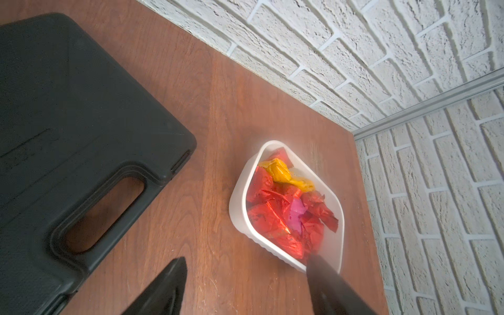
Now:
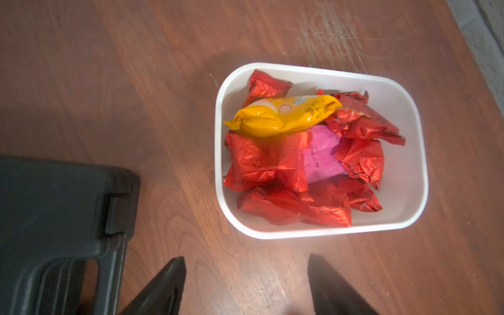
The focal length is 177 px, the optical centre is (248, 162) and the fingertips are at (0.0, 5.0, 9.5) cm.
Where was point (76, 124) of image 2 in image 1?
[166, 100]
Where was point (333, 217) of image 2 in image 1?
[294, 247]
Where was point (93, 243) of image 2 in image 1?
[167, 170]
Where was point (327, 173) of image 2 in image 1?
[293, 226]
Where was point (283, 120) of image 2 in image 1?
[291, 177]
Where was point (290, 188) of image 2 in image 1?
[280, 215]
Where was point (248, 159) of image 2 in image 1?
[267, 185]
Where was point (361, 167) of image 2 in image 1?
[310, 236]
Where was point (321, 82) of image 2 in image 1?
[307, 175]
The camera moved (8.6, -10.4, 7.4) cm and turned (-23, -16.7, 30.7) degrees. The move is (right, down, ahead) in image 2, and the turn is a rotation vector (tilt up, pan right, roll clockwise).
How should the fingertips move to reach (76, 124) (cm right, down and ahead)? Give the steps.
In image 1: (166, 100)
Lens distortion: small
With the camera's turn undone = (166, 100) rotated by (23, 16.7, -30.7) degrees = (172, 66)
Shift in x = 172 - 76 = 96 px
Pixels from centre = 172 - 248 = -76 px
Depth = (focal length * move right - pixels from centre * move ahead) / shift = (177 * 8.6 - (-76) * 7.4) / 96 = (1522.2 - (-562.4)) / 96 = 2084.6 / 96 = 21.7 cm
Right of the camera ≈ -21.1 cm
Down from the camera ≈ -4.5 cm
From the fingertips = (right, down, depth) - fingertips = (-21.1, -4.5, 21.7) - (0.0, 5.0, 9.5) = (-21.1, -9.5, 12.2) cm
Is that point where the fingertips would close? no
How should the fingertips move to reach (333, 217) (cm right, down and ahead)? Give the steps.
In image 1: (294, 247)
Lens distortion: small
With the camera's turn undone = (294, 247) rotated by (23, 16.7, -30.7) degrees = (370, 128)
Shift in y = 128 - 217 = -89 px
Pixels from centre = 128 - 162 = -34 px
Depth = (focal length * move down - pixels from centre * move ahead) / shift = (177 * (-10.4) - (-34) * 7.4) / (-89) = (-1840.8 - (-251.6)) / (-89) = -1589.2 / (-89) = 17.9 cm
Right of the camera ≈ 8.7 cm
Down from the camera ≈ 5.3 cm
From the fingertips = (right, down, depth) - fingertips = (8.7, 5.3, 17.9) - (0.0, 5.0, 9.5) = (8.7, 0.3, 8.4) cm
Is that point where the fingertips would close? no
